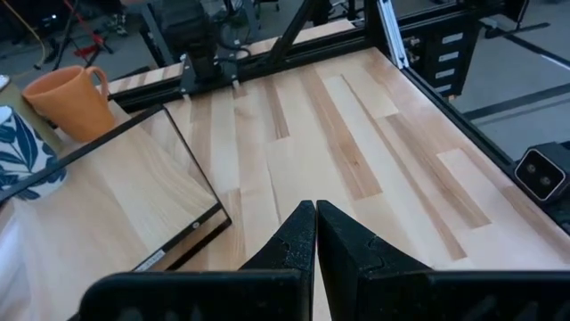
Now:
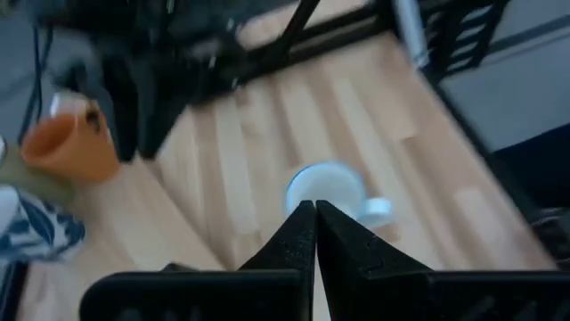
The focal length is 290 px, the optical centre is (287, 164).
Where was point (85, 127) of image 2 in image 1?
[88, 76]
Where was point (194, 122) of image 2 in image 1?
[192, 107]
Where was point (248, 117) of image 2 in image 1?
[243, 104]
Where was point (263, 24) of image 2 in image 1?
[265, 43]
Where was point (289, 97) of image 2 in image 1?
[283, 91]
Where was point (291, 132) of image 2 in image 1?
[282, 114]
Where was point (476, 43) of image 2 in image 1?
[454, 69]
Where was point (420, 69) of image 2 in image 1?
[404, 68]
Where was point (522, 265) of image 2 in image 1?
[509, 209]
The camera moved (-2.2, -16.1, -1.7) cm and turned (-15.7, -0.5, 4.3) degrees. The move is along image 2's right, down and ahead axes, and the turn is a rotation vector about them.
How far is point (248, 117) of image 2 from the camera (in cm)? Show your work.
In image 1: (243, 104)
Lens distortion: small
With the camera's turn undone = (243, 104) rotated by (15.7, 0.5, -4.3) degrees = (233, 18)
Parallax in y = 18 - 117 = -99 px
Pixels from centre = 18 - 164 = -146 px
Depth = (focal length * move down - pixels from centre * move ahead) / parallax = (290 * (-16.1) - (-146) * (-1.7)) / (-99) = (-4669 - 248.2) / (-99) = -4917.2 / (-99) = 49.7 cm
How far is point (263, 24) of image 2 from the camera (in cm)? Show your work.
In image 1: (265, 43)
Lens distortion: small
With the camera's turn undone = (265, 43) rotated by (15.7, 0.5, -4.3) degrees = (250, -63)
Parallax in y = -63 - 24 = -87 px
Pixels from centre = -63 - 164 = -227 px
Depth = (focal length * move down - pixels from centre * move ahead) / parallax = (290 * (-16.1) - (-227) * (-1.7)) / (-87) = (-4669 - 385.9) / (-87) = -5054.9 / (-87) = 58.1 cm
